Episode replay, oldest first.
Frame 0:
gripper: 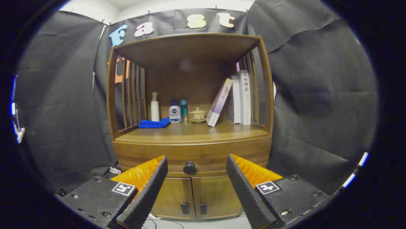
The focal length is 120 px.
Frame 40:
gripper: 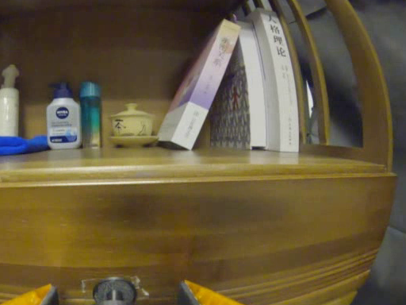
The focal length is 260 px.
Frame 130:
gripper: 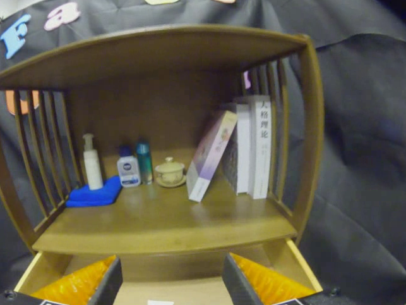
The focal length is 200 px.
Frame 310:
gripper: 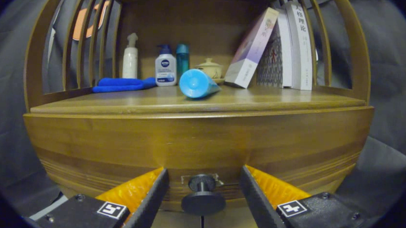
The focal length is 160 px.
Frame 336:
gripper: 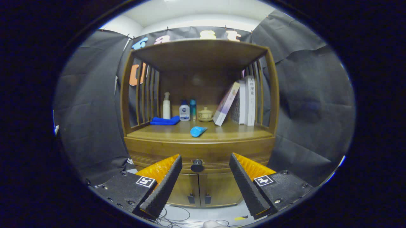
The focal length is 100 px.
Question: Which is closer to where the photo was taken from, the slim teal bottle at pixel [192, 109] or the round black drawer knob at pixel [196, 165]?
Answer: the round black drawer knob

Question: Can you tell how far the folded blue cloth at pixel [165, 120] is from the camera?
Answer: 48.8 cm

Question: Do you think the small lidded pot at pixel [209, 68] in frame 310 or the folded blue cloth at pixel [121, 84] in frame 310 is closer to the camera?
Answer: the folded blue cloth

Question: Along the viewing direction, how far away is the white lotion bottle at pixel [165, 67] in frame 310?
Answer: 40.8 cm

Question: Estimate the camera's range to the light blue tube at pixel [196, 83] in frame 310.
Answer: 15.6 cm

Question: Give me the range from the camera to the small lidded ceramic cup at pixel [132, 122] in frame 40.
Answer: 39.3 cm

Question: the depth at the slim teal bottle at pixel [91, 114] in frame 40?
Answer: 42.7 cm

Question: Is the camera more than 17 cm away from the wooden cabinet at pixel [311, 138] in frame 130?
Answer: yes

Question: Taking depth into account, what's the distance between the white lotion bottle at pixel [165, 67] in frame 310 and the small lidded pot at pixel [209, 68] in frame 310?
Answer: 12.6 cm

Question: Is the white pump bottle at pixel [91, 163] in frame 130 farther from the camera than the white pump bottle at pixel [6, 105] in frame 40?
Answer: yes

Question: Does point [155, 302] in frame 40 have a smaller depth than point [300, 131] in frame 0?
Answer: yes

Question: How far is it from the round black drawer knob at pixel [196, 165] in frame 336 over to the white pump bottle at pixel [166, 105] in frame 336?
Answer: 44.4 cm

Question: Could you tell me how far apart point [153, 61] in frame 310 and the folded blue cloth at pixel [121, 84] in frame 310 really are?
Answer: 17.2 cm

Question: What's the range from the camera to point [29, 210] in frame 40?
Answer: 11.0 cm

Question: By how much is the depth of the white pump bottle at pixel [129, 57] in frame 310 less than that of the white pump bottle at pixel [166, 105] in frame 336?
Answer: 17.8 cm

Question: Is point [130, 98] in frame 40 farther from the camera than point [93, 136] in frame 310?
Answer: yes

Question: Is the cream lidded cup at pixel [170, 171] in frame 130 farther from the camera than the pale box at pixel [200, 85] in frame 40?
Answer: yes

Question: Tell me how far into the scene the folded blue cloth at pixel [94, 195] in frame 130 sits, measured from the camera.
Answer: 46.3 cm

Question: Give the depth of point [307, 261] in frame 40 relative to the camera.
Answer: 17.3 cm

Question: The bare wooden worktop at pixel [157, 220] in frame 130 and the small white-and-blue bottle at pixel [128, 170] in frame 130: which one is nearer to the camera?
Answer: the bare wooden worktop

